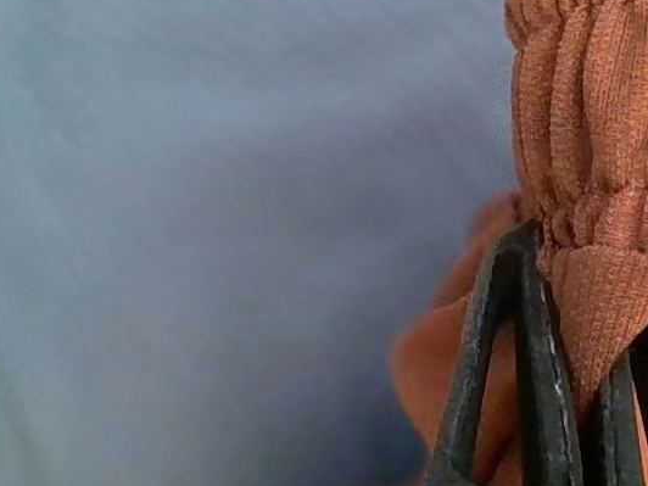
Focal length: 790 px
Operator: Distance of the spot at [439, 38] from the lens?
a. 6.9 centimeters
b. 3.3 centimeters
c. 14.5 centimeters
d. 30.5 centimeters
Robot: d
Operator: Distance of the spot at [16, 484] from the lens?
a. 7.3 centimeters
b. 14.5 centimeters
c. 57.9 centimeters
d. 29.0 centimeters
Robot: d
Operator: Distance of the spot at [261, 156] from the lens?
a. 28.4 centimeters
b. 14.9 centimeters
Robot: a
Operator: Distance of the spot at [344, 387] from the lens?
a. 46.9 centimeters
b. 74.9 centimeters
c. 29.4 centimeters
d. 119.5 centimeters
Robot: c
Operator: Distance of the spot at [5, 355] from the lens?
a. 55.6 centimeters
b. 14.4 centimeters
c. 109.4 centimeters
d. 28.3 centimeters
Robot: d
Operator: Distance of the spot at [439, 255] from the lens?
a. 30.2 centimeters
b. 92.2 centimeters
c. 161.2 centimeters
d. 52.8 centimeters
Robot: a
